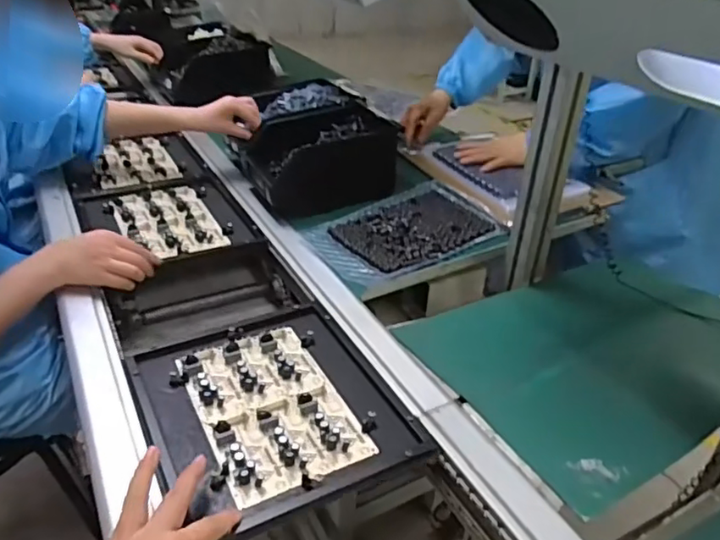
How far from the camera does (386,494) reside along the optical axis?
112.4cm

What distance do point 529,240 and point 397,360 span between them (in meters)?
0.258

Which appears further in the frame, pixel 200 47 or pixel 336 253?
pixel 200 47

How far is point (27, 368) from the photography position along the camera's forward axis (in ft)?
2.743

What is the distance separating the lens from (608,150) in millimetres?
917

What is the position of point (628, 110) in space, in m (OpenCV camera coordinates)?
(0.407, -0.242, 0.891)

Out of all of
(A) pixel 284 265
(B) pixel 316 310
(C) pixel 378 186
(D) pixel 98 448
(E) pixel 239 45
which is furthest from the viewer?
(E) pixel 239 45

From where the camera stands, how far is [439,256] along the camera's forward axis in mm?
791

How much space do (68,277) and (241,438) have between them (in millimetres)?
308

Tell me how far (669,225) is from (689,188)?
6.8cm

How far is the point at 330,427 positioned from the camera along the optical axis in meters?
0.559

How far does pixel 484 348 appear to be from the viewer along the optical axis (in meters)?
0.682

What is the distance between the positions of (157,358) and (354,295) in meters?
0.241

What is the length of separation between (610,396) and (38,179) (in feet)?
2.848

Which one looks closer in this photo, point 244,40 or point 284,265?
point 284,265

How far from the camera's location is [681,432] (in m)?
0.577

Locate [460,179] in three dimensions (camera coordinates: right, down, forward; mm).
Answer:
(162, -145, 946)

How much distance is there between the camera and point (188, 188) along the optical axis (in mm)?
944

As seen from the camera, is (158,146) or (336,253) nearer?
(336,253)

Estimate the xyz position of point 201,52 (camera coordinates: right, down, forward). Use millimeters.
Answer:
(-335, -460, 1238)

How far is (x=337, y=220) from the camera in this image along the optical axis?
33.96 inches

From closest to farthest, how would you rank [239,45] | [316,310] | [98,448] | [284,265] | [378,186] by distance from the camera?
[98,448]
[316,310]
[284,265]
[378,186]
[239,45]

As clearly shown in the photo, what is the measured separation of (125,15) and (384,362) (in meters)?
1.422
